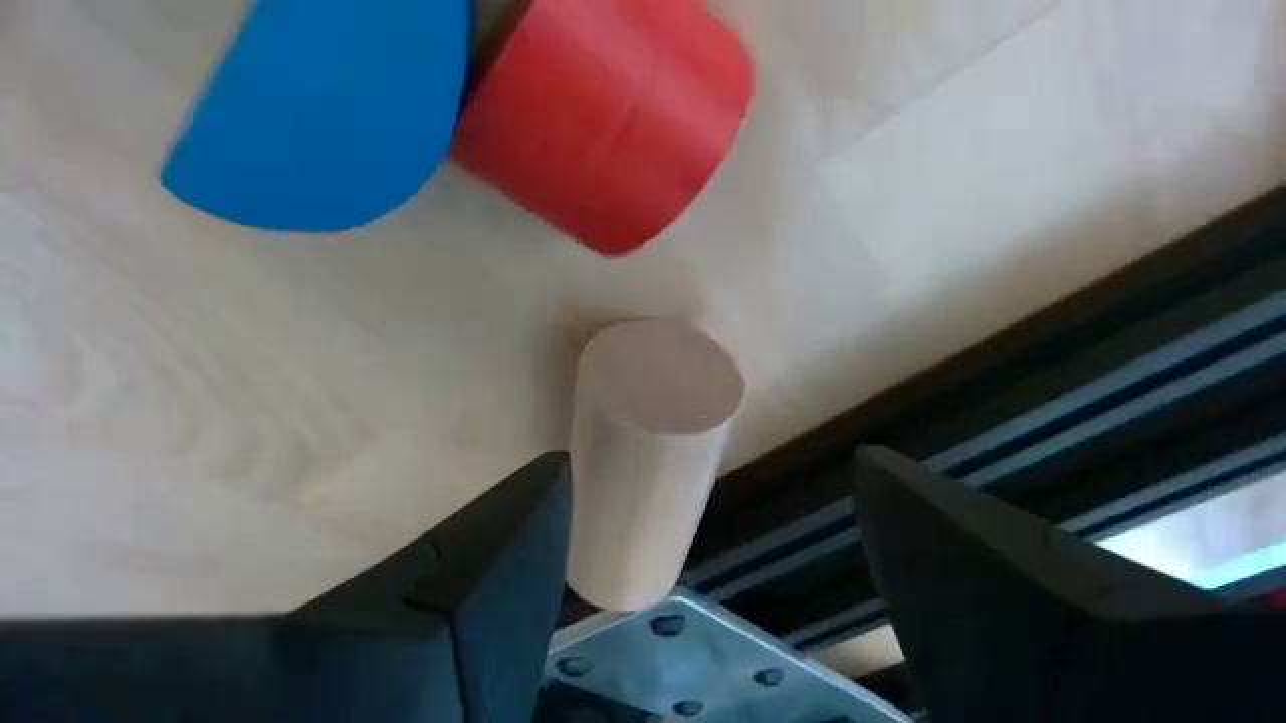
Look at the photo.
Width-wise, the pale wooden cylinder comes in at 2.8 cm.
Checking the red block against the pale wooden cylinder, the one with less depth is the red block.
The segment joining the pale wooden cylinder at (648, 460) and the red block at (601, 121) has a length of 5.9 cm.
